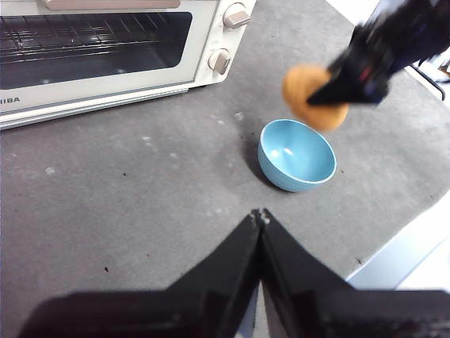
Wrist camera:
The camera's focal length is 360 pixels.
How far is the bowl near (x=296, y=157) laterally from where the fingertips are?
Answer: right: 58 millimeters
How much approach distance remains between the fingertips and the bowl?
Answer: 422 millimeters
